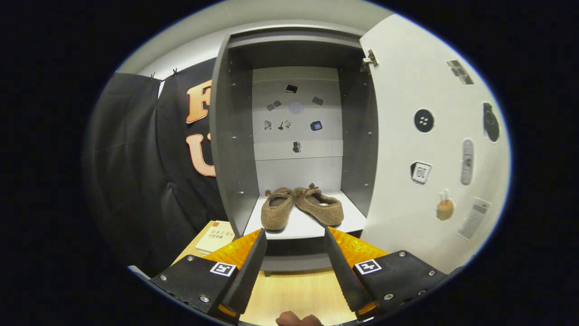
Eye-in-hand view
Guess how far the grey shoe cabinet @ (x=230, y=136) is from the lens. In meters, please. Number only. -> 0.314
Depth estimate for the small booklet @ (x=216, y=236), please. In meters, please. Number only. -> 0.543
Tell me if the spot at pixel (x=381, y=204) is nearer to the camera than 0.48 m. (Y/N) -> Y
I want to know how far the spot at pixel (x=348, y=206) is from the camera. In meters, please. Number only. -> 0.443
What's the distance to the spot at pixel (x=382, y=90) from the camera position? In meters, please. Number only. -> 0.220
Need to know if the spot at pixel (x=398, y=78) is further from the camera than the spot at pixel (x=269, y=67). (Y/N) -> N
